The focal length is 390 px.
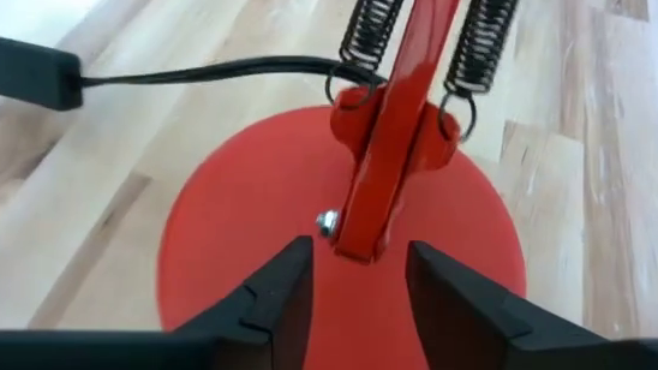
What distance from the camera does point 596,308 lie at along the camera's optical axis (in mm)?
169

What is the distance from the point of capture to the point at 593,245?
0.184 metres

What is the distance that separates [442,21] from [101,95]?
18.6 centimetres

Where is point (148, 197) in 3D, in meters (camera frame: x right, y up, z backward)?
(-0.084, -0.006, -0.179)

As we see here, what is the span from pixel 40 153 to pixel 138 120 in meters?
0.048

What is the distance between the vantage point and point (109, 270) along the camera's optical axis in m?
0.161

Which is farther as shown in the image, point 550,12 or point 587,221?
point 550,12

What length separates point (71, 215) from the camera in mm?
171

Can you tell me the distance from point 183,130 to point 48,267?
85 mm

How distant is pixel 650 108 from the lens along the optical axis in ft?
0.758

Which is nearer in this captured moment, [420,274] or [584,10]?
[420,274]

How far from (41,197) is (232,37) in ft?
0.438

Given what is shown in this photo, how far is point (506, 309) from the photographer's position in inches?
2.61

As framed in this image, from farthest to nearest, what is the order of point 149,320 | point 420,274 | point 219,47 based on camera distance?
1. point 219,47
2. point 149,320
3. point 420,274

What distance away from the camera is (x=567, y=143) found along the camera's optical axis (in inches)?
8.39

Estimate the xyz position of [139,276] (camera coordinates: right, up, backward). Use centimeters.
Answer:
(-7.9, -3.9, -16.0)

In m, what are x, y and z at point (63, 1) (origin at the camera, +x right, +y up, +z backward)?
(-0.164, 0.113, -0.237)

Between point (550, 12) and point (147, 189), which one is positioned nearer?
point (147, 189)

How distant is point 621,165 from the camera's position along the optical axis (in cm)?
20.9

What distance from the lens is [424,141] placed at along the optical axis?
104mm

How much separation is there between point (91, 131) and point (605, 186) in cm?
26.4

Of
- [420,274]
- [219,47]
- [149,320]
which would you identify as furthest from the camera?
[219,47]

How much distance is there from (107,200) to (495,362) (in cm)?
17.4
